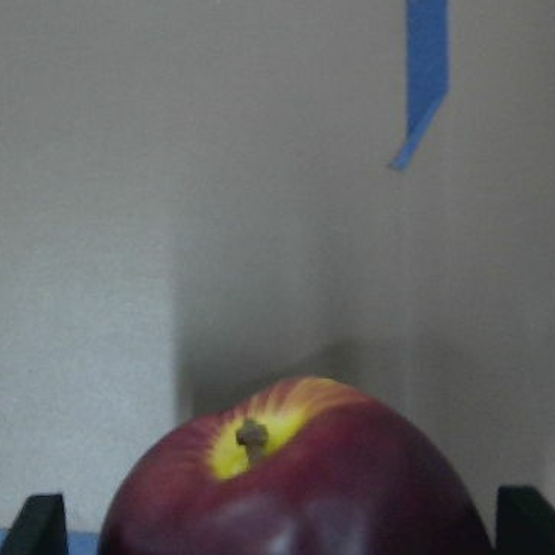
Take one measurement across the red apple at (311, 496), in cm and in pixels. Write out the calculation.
Physical span ≈ 7.2 cm
Opposite edges: (116, 496), (469, 496)
Span in the image = 469 - 116 = 353 px
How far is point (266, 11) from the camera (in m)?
0.18
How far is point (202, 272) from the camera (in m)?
0.18
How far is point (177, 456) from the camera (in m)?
0.15
